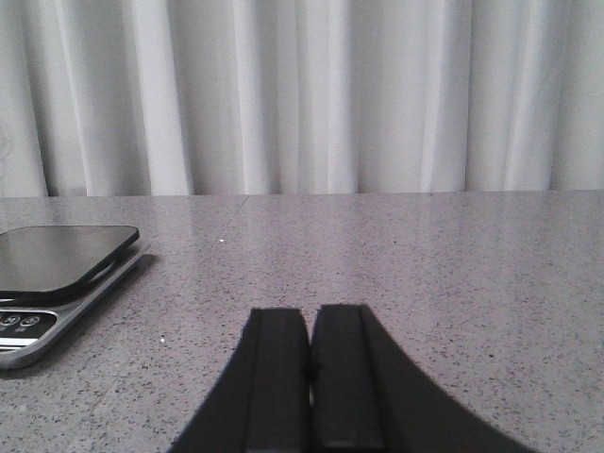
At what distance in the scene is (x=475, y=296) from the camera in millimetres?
385

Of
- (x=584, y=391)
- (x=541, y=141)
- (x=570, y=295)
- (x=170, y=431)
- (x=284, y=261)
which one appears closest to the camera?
(x=170, y=431)

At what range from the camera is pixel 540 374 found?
0.944 feet

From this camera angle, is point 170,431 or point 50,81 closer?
point 170,431

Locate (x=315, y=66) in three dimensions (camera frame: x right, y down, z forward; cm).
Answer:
(2.4, -21.7, 67.7)

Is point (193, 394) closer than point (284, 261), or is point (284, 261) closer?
point (193, 394)

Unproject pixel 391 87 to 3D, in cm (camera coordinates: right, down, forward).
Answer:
(13.4, -18.7, 68.1)

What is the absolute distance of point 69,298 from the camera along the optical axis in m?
0.351

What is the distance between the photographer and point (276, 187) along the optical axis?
0.737 meters

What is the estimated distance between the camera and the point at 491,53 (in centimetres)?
65.7

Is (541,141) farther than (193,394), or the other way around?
(541,141)

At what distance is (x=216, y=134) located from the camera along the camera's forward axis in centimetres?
73.1

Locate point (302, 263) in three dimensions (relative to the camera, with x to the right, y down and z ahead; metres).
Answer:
(0.003, 0.048, 0.460)

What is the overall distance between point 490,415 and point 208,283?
0.256 metres

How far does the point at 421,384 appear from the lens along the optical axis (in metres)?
0.075

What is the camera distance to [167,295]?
1.317 feet

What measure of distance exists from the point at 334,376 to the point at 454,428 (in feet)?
0.077

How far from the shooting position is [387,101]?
2.256ft

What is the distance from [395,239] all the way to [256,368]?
452mm

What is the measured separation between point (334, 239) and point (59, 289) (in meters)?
0.283

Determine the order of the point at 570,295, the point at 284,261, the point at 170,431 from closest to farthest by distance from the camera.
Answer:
the point at 170,431
the point at 570,295
the point at 284,261

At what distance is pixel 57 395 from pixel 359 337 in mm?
258

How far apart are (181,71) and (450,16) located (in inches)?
15.24
